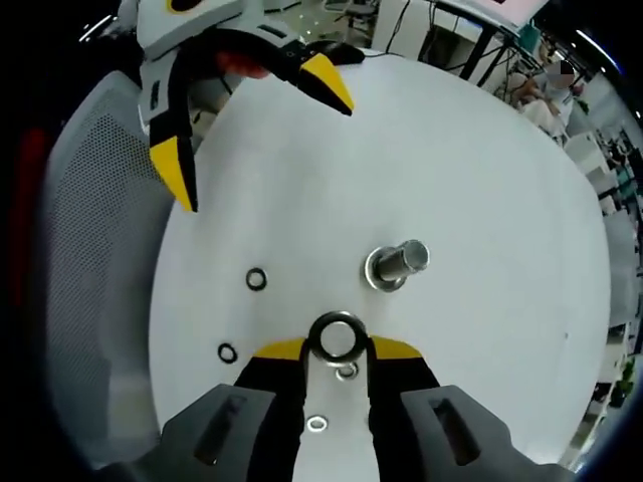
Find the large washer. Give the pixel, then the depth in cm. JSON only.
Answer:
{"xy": [339, 316], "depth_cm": 13.0}

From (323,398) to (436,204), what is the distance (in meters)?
0.21

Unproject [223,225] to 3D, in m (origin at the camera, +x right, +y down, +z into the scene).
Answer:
(-0.096, -0.019, 0.178)

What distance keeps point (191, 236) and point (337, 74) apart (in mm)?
184

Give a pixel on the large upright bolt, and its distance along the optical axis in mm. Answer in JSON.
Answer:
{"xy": [397, 263], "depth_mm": 118}

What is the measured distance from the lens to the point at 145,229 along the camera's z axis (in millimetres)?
160

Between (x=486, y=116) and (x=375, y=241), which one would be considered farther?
(x=486, y=116)

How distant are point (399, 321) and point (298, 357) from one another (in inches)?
4.39

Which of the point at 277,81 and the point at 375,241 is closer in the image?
the point at 375,241

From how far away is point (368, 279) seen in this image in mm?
159

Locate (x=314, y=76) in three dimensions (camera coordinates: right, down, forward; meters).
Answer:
(-0.008, -0.105, 0.102)

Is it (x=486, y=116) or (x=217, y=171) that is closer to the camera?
(x=217, y=171)

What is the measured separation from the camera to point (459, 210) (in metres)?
0.19

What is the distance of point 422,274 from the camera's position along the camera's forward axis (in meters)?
0.17

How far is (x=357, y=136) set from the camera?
207 mm

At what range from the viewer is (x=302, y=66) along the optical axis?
0.318ft

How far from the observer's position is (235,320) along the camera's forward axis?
6.28 inches

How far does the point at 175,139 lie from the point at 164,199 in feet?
0.41

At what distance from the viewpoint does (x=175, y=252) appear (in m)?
0.17
